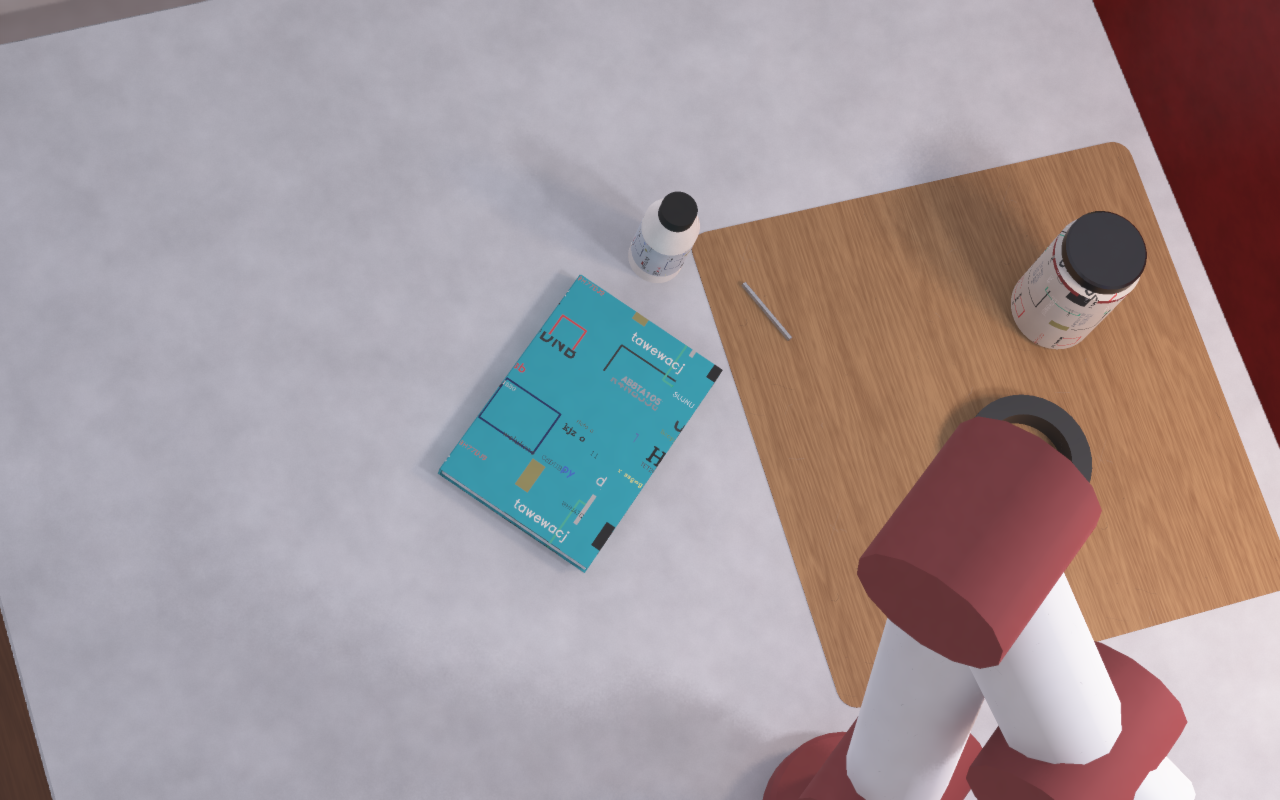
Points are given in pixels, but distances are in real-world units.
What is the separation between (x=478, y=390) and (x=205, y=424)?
8.66 inches

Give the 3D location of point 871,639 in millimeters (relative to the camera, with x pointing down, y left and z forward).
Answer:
(193, -187, 2052)

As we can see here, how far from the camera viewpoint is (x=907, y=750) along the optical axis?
1676 millimetres

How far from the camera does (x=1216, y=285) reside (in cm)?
275.1

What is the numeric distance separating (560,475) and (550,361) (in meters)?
0.097

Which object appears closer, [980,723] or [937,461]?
[937,461]

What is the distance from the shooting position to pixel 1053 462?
4.664 ft

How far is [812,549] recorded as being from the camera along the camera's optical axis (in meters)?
2.068

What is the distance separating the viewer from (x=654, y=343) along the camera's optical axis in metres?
2.087

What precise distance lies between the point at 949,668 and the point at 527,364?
628mm

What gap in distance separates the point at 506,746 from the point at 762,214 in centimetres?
51.0

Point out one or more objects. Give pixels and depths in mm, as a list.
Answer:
- jar (1079, 279): 2042 mm

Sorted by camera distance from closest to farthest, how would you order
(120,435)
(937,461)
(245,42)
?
(937,461) → (120,435) → (245,42)

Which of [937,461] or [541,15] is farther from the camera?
[541,15]

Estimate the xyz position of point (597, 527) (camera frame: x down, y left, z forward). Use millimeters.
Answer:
(102, 34, 2026)

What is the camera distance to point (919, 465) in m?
2.109

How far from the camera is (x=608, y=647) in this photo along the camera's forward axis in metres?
2.010

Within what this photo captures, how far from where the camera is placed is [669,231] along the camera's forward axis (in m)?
2.041
